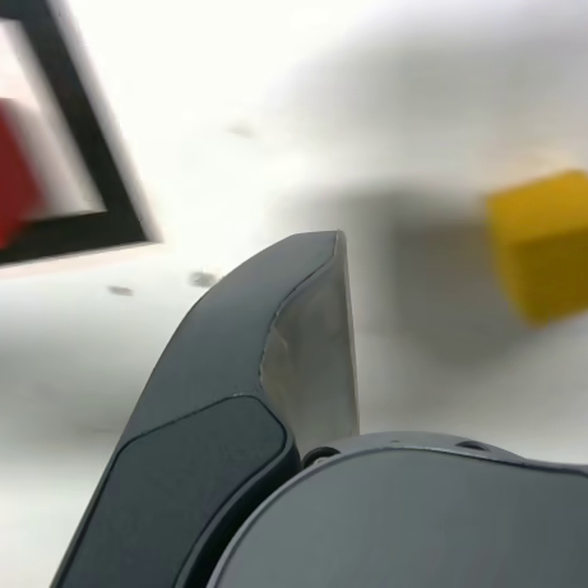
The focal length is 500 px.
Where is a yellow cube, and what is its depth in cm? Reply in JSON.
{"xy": [558, 225], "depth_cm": 17.6}
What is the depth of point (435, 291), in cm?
23.0
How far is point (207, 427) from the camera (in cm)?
7.1
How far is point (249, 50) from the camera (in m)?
0.170
